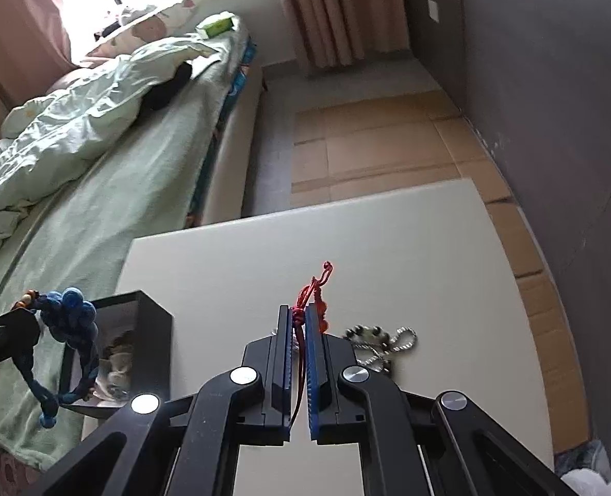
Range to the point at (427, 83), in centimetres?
Depth: 125.9 cm.
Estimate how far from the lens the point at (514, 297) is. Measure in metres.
It's roughly 0.230 m from the lens.
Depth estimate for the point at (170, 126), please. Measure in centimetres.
The point at (170, 126) sits about 61.6 cm away.
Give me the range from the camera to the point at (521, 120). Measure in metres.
Roughly 0.651 m.
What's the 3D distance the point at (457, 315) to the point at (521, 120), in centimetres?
Roughly 72.3 cm.
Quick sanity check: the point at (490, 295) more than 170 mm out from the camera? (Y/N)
Y
